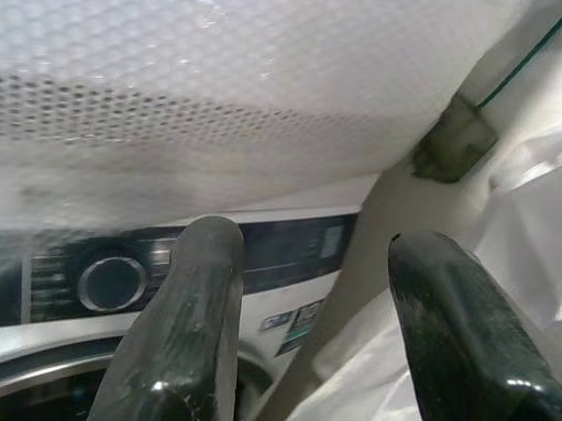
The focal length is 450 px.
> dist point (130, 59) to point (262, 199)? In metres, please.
~0.191 m
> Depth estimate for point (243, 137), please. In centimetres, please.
~31.2 cm
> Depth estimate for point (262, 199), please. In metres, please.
~0.401 m
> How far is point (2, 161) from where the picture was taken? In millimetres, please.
~255 mm
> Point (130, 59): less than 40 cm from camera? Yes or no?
yes
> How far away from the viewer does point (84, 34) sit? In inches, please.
~8.5 in
